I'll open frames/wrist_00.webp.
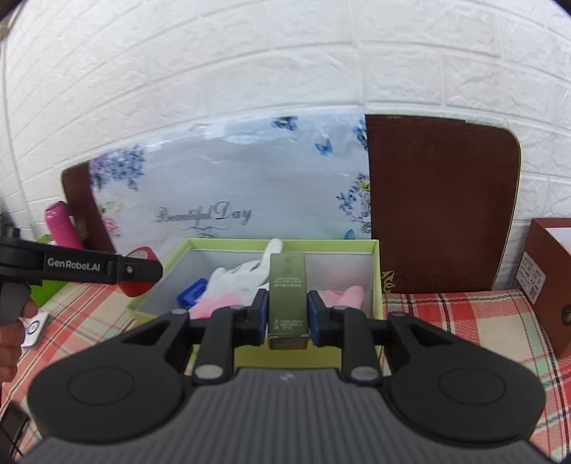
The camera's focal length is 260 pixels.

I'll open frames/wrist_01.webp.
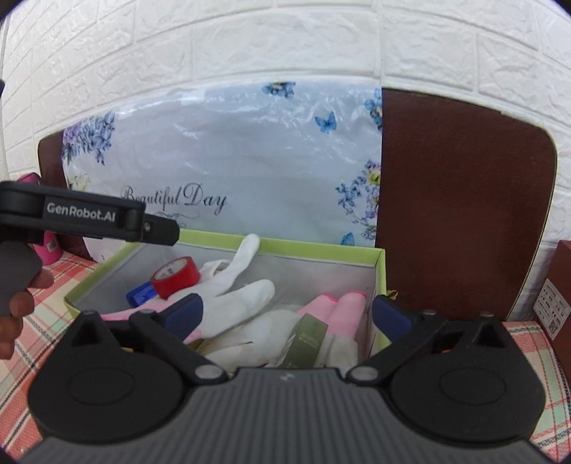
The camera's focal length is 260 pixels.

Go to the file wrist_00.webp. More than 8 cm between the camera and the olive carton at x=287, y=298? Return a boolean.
True
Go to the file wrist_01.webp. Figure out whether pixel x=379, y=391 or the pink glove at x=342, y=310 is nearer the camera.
pixel x=379, y=391
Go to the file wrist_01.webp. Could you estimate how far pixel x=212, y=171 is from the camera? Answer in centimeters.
27.0
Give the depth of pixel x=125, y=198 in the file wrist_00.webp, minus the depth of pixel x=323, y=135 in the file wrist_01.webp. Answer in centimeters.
17.6
